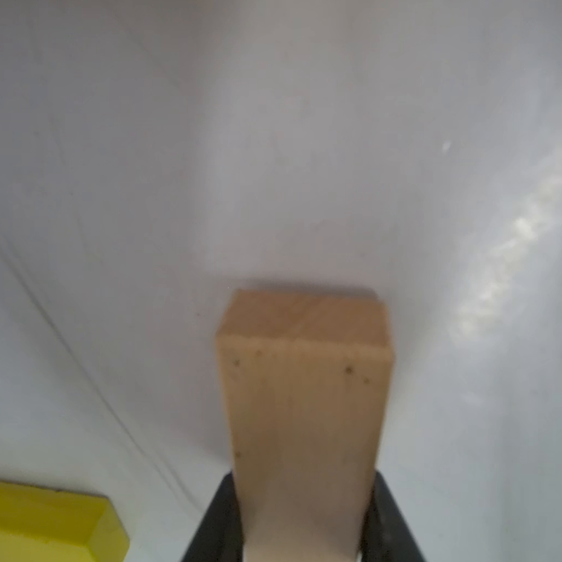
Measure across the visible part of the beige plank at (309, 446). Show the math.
Physical span ≈ 2.9 cm
Endpoints: (231, 441), (376, 451)
Span in the image = √((376 − 231)² + (451 − 441)²) = 145 px
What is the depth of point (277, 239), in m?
0.07
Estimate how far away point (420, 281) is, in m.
0.07
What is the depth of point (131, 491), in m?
0.12
